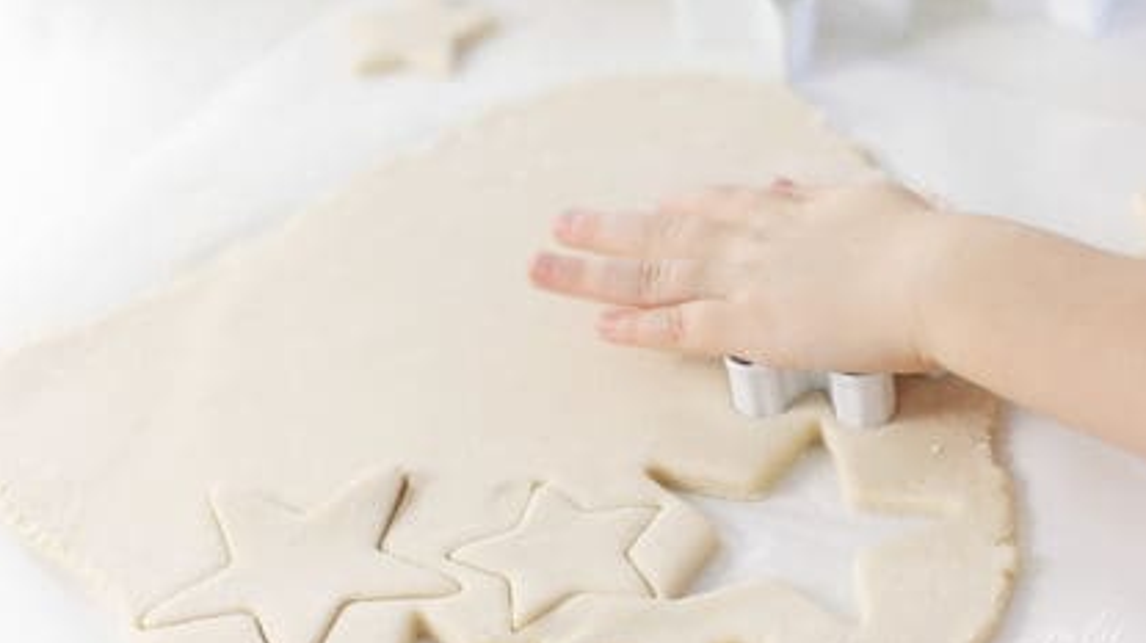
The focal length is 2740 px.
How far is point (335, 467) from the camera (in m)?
0.809
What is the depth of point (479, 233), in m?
0.896
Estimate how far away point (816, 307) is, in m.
0.794
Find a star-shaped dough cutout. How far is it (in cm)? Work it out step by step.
Pixel: (302, 567)
Endpoints: (142, 619), (445, 578)
Size in the image = sqrt((445 - 142)^2 + (619 - 578)^2) = 306 px
True size ≈ 8.7 cm
Distance = focal length * true size / size in the image = 2740 * 8.7 / 306 = 77.9 cm
